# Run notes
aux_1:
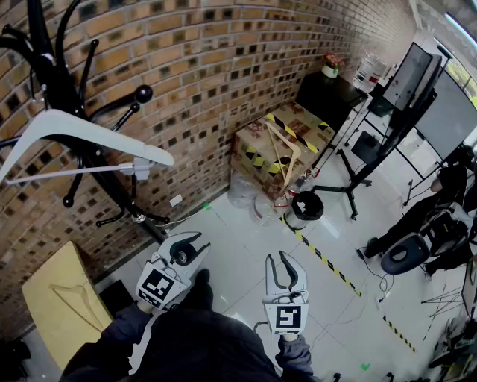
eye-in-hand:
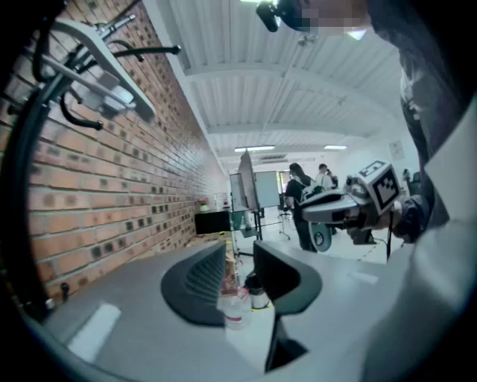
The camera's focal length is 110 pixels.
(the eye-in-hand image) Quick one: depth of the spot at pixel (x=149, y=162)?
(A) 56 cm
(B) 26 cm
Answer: A
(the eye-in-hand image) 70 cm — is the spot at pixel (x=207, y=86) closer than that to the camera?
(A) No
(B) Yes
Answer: A
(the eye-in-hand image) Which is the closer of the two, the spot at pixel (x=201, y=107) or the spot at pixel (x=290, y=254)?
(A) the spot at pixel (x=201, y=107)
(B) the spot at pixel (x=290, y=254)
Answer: B
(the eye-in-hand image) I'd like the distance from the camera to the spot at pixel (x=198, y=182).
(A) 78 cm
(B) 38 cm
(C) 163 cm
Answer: C
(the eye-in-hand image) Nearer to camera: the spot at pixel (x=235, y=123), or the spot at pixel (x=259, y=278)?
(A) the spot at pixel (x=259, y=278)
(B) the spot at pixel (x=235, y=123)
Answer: A
